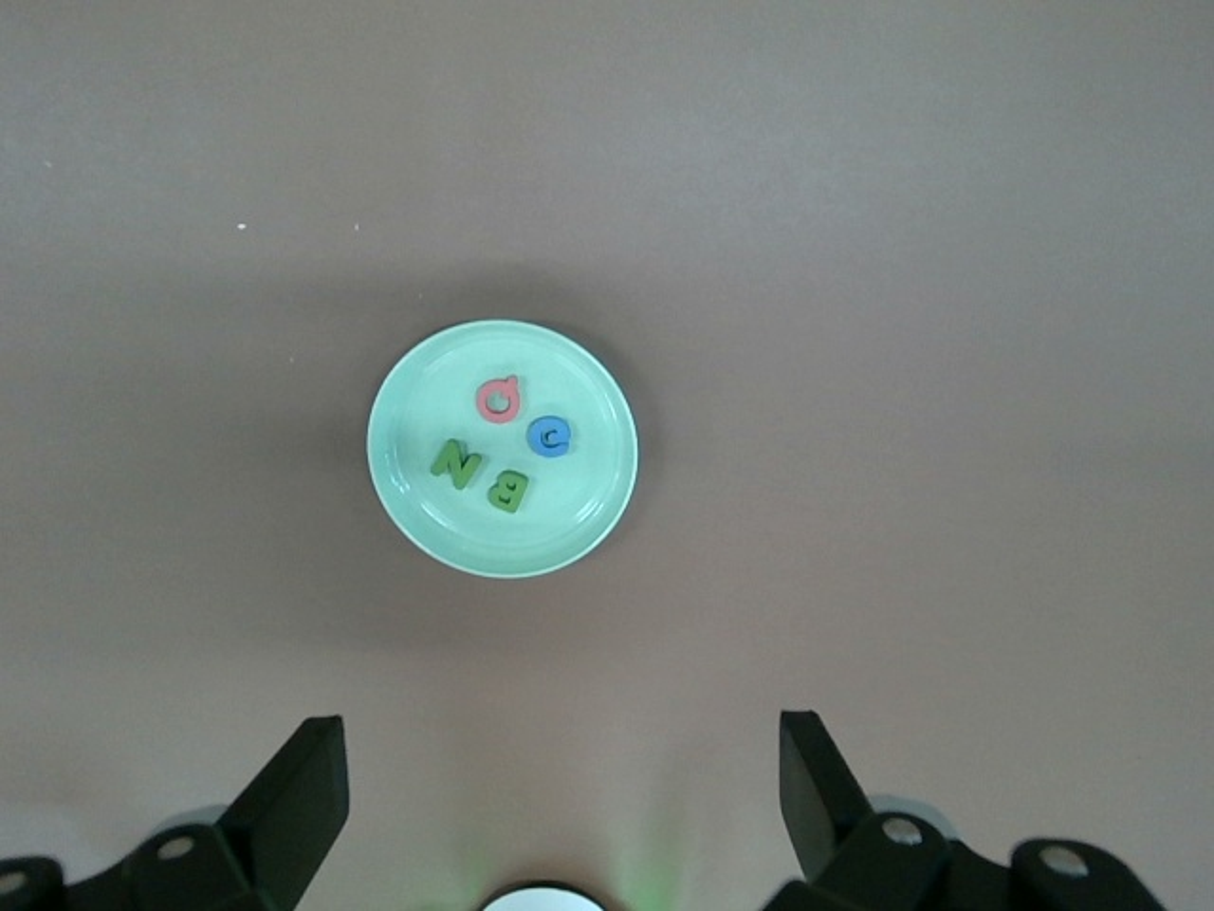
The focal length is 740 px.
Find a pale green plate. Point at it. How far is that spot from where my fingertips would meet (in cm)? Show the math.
Where the fingertips would meet: pixel (562, 726), depth ≈ 16.4 cm
Pale green plate: pixel (575, 498), depth ≈ 57.1 cm
Ahead = object depth - fingertip depth = 57.1 - 16.4 = 40.7 cm
Right of the fingertips ≈ -1.7 cm
Down from the fingertips ≈ -2.9 cm
Straight-line distance = sqrt(ahead^2 + right^2 + down^2) = sqrt(40.7^2 + (-1.7)^2 + (-2.9)^2) = 40.8 cm
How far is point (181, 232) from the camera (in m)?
0.517
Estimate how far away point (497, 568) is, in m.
0.574
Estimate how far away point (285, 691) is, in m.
0.634
